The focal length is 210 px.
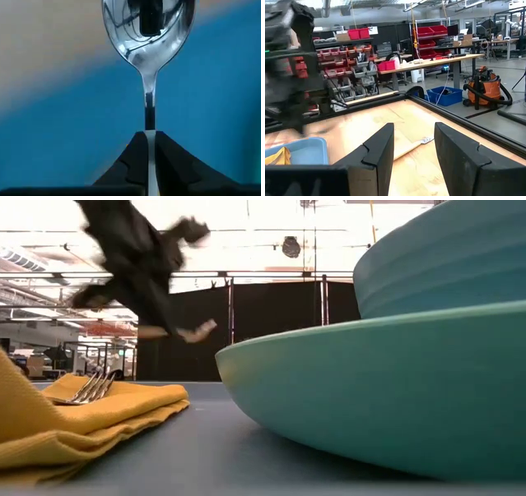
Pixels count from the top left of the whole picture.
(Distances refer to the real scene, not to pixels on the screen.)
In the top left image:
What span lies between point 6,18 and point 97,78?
0.271ft

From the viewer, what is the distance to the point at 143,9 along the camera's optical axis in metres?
0.10

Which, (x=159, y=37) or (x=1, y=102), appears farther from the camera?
(x=1, y=102)

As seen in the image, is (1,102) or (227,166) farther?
(227,166)

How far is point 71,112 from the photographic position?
0.571 ft

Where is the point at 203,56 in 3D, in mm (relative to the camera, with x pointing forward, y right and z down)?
(223, 76, -43)

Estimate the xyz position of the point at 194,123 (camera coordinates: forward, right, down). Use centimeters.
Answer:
(21.7, 6.6, 2.6)

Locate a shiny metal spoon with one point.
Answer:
(147, 21)

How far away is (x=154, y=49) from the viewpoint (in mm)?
104

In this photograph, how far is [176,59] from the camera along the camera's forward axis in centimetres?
21.1

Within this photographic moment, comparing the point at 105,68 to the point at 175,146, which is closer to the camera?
the point at 175,146

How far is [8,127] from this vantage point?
0.16m

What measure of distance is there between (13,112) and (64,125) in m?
0.04

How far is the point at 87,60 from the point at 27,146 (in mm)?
84

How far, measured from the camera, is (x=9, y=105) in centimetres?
15.8

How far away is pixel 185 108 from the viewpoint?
214 mm

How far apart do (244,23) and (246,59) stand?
42mm

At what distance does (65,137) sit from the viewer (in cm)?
17.2
